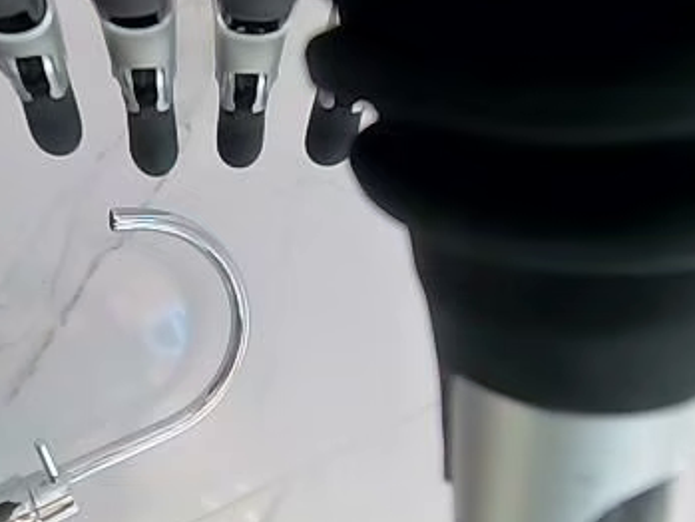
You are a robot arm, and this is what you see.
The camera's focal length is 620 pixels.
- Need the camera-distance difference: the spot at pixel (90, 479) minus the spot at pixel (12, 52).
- 478 millimeters
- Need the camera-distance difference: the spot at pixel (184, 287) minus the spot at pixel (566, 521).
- 581 millimeters
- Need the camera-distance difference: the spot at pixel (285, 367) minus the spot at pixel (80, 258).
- 96 millimeters
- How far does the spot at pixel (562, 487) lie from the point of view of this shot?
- 67 millimeters
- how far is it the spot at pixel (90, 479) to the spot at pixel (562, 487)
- 634 millimeters
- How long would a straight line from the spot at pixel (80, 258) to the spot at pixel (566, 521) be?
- 612 millimeters
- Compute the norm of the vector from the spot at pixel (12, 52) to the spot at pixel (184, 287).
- 548 millimeters
